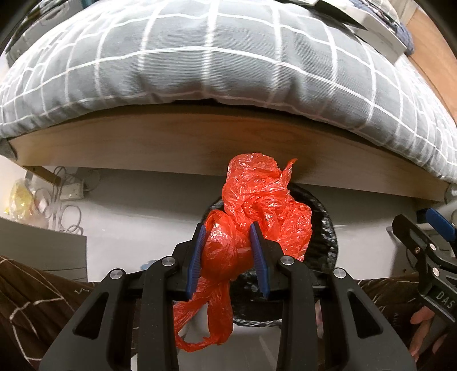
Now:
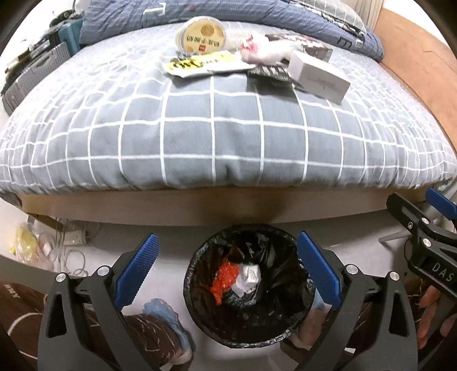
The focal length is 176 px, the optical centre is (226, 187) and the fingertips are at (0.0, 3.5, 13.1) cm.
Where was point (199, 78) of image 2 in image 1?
out of view
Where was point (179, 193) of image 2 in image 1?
[208, 121]
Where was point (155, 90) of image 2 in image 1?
out of view
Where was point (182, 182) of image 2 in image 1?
[228, 89]
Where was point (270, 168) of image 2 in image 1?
[339, 96]
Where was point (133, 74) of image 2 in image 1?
out of view
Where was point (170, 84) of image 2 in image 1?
out of view
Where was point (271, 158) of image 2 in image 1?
[341, 85]
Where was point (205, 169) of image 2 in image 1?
[265, 76]
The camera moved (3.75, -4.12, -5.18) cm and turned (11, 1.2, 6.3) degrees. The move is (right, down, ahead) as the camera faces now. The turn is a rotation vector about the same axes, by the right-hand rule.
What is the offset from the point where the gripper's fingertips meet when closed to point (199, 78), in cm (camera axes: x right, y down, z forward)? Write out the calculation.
Same point in image 1: out of view, so can't triangulate
Depth ≈ 18.0 cm
Right of the camera ≈ -3.3 cm
Down from the camera ≈ -13.1 cm
From the fingertips = (right, down, depth) - fingertips = (-3.3, -13.1, 18.0) - (0.0, 3.5, 13.1) = (-3.3, -16.6, 4.9) cm
Would the fingertips close on that exact spot? no
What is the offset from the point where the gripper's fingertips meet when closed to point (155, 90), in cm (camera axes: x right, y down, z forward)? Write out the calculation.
Same point in image 1: out of view, so can't triangulate
Depth ≈ 16.9 cm
Right of the camera ≈ -8.3 cm
Down from the camera ≈ -11.3 cm
From the fingertips = (right, down, depth) - fingertips = (-8.3, -11.3, 16.9) - (0.0, 3.5, 13.1) = (-8.3, -14.8, 3.8) cm
Would the fingertips close on that exact spot? no
